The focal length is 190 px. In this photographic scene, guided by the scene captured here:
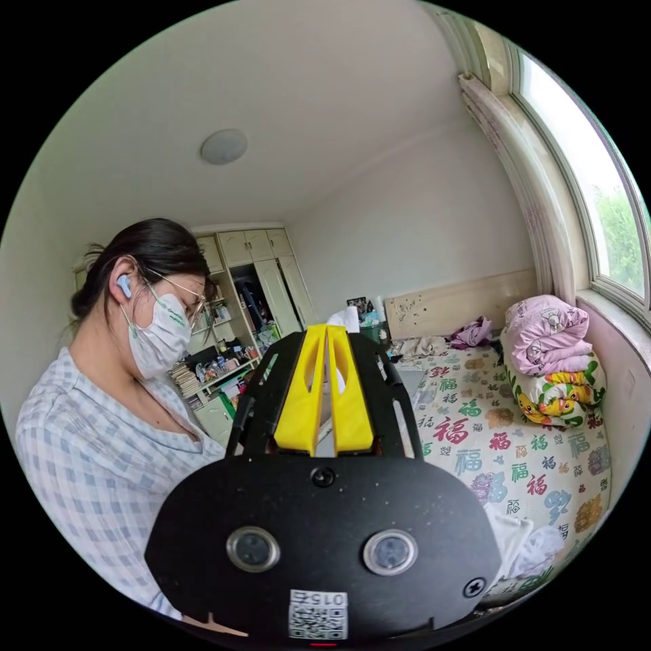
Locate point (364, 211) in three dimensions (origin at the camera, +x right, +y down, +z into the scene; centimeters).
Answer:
(61.5, -189.3, 265.3)

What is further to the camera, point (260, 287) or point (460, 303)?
point (260, 287)

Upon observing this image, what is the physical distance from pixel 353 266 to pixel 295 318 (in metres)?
1.526

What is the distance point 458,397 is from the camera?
1452 millimetres

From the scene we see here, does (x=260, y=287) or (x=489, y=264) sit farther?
(x=260, y=287)

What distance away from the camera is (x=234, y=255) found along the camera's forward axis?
111.69 inches

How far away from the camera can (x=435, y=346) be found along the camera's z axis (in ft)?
7.566

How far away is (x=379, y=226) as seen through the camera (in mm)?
2624

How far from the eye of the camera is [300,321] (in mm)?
3862

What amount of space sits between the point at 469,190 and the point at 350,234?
6.495ft

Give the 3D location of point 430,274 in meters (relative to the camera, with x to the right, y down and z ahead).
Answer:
(1.546, -0.823, 2.483)

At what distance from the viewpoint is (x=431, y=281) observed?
2.512 meters

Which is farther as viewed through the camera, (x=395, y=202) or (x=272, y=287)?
(x=272, y=287)

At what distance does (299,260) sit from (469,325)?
3.290 m

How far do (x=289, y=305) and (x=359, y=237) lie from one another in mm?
1835

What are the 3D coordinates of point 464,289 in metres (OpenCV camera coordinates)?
(1.984, -0.586, 2.257)

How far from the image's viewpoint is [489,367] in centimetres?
157.6

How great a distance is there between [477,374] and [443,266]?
61.78 inches

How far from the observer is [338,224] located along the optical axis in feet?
9.801

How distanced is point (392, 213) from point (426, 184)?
66.8 centimetres

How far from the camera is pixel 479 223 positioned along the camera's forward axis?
5.903 ft
